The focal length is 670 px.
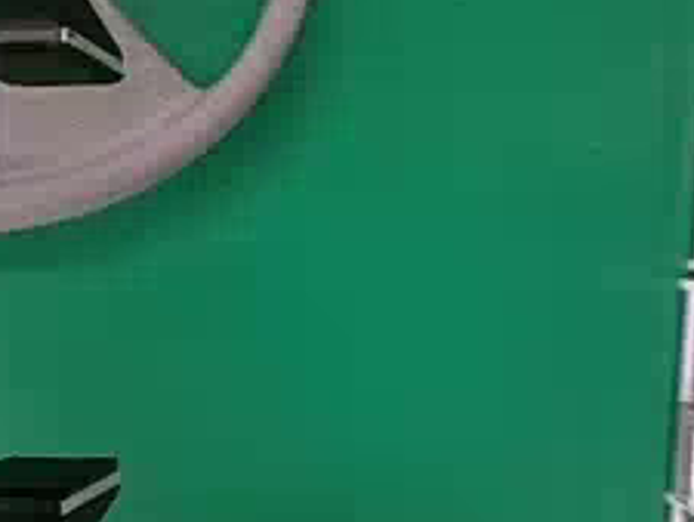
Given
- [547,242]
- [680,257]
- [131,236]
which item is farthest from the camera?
[680,257]

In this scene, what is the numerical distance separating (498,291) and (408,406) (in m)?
0.088

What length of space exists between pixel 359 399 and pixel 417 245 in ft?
0.296

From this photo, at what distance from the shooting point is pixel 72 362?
300 mm

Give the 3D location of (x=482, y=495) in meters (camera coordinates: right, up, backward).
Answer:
(0.083, -0.143, -0.396)

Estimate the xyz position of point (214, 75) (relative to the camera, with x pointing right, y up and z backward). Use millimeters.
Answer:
(-60, 85, -315)

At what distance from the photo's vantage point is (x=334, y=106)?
13.69 inches

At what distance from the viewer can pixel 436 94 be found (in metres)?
0.373

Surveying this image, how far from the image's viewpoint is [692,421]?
0.446 metres

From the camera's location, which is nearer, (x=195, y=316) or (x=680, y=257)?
(x=195, y=316)

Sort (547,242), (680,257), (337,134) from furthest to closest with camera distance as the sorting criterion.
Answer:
1. (680,257)
2. (547,242)
3. (337,134)

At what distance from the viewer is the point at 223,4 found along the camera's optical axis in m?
0.316

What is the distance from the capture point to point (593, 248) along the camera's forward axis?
428 mm

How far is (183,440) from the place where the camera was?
31.9 cm

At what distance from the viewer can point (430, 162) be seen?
14.67 inches

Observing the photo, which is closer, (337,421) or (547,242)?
(337,421)

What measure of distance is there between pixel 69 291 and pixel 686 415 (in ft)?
1.324

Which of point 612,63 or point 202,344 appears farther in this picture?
point 612,63

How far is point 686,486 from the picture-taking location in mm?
450

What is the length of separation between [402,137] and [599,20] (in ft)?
0.566

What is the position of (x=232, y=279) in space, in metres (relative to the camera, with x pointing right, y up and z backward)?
(-0.054, -0.009, -0.328)

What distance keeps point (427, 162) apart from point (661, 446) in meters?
0.280

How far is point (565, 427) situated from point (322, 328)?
188 millimetres
